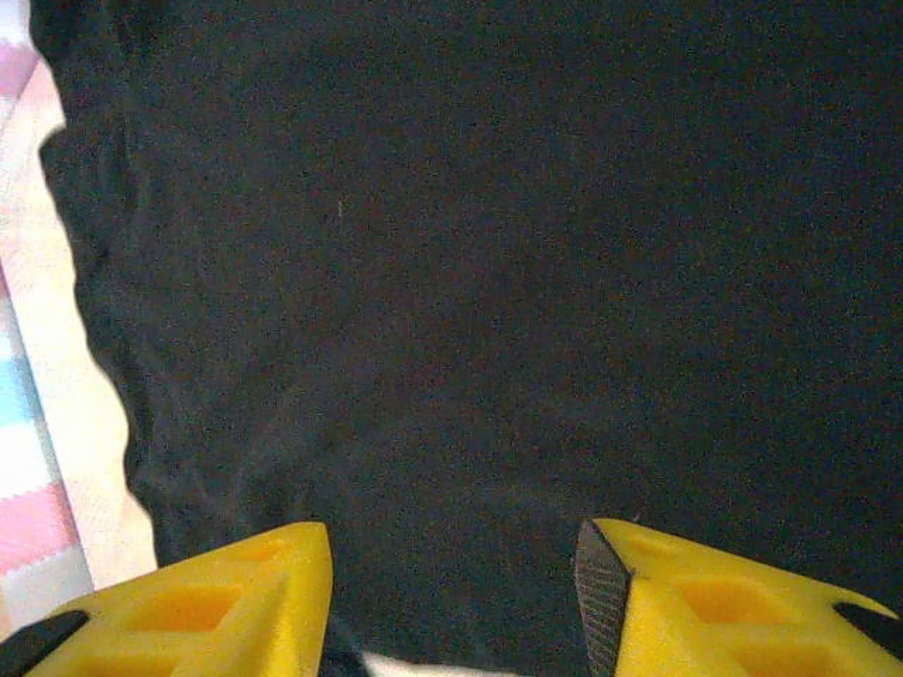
[INFO] sideways alignment to the black fabric at <494, 282>: Right 21 millimeters.
[INFO] forward distance from the fingertips along the gripper's axis to the black fabric at <494, 282>: 181 millimeters.
